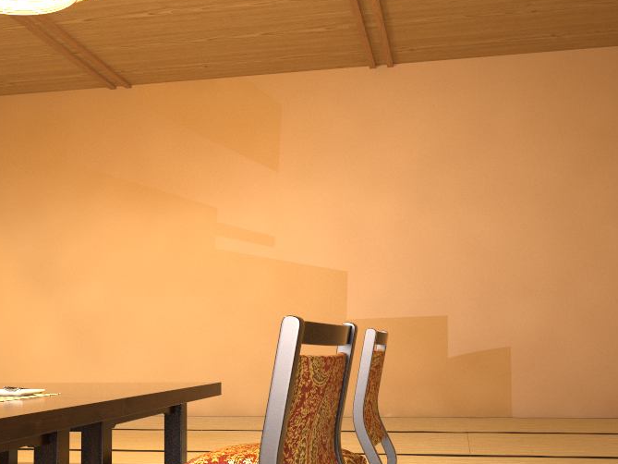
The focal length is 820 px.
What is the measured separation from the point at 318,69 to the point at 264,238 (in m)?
1.29

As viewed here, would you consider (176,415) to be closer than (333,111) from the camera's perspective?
Yes

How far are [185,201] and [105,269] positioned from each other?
0.80 metres

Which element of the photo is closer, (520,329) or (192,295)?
(520,329)

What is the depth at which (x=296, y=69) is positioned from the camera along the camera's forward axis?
6.03 metres

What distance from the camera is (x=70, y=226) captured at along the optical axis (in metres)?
6.23

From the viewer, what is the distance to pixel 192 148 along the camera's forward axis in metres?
6.14

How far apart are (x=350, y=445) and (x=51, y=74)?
3.64 metres

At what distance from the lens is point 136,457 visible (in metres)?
3.64

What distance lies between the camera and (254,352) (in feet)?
19.2

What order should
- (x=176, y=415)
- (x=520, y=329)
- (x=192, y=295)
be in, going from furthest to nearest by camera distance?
(x=192, y=295) > (x=520, y=329) > (x=176, y=415)

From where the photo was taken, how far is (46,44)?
5.43m

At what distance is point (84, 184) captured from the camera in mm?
6257

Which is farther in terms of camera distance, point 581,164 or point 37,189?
point 37,189

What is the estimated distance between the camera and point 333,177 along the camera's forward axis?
5.93m

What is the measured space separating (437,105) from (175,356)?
2.61 m

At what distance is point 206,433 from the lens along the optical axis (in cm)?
463

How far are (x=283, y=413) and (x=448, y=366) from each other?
14.5 ft

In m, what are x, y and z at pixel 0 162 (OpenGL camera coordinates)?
(-2.43, 0.55, -6.41)

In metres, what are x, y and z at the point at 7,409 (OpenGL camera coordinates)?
(-0.71, -0.42, -1.89)

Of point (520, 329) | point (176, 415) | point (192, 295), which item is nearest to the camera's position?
point (176, 415)

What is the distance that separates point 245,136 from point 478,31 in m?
1.81

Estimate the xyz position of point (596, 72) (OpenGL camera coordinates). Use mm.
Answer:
(1957, 1084, -5706)
